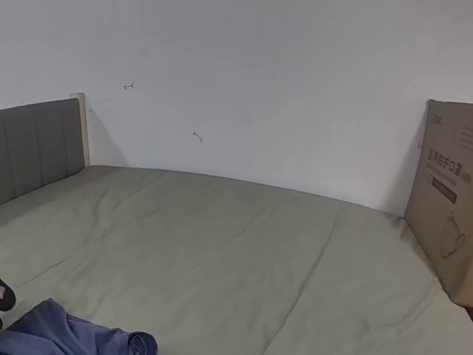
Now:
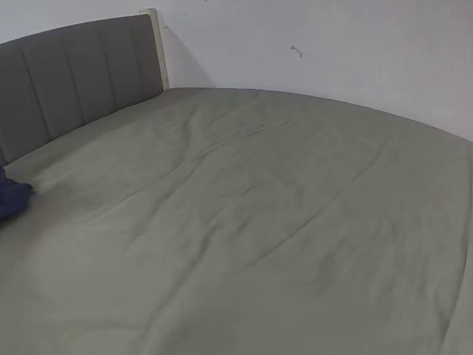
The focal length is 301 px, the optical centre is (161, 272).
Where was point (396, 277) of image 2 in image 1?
[232, 317]
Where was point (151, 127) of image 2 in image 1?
[69, 206]
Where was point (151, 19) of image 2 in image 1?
[79, 103]
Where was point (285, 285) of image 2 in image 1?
[149, 326]
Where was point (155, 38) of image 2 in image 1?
[81, 120]
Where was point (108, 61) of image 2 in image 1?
[39, 141]
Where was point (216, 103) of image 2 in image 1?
[126, 184]
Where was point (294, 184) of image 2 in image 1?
[170, 256]
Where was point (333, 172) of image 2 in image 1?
[203, 245]
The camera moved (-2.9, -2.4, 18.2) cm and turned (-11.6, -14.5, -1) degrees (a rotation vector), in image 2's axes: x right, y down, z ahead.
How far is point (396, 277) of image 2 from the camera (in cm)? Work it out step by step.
In image 1: (232, 317)
Lens distortion: too large to triangulate
Estimated depth ≈ 28.3 cm
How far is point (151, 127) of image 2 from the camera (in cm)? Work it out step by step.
In image 1: (69, 206)
Lens distortion: too large to triangulate
Estimated depth ≈ 76.0 cm
